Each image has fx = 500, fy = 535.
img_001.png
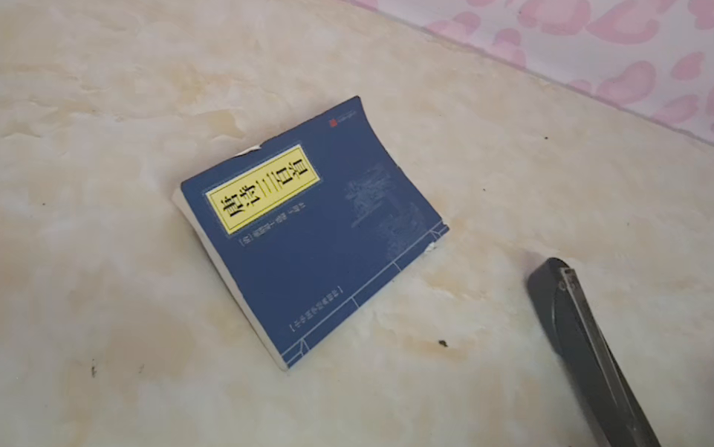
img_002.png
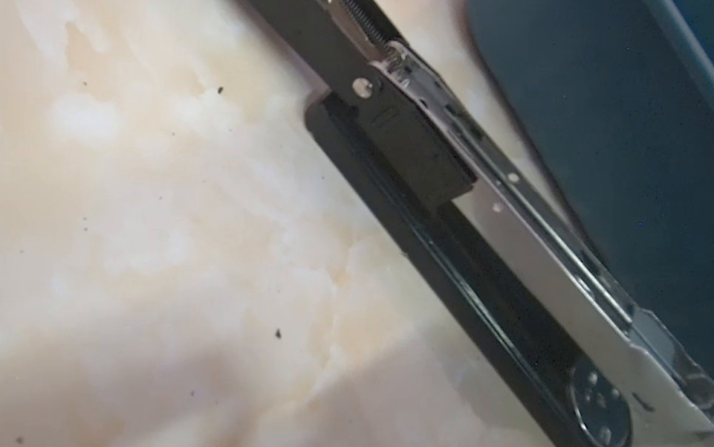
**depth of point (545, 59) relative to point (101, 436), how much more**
112 mm

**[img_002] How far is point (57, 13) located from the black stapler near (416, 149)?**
108 mm

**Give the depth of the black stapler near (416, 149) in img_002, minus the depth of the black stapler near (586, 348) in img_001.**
-248 mm

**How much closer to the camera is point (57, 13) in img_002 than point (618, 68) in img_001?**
549 mm

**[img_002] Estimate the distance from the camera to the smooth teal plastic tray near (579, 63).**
204 mm

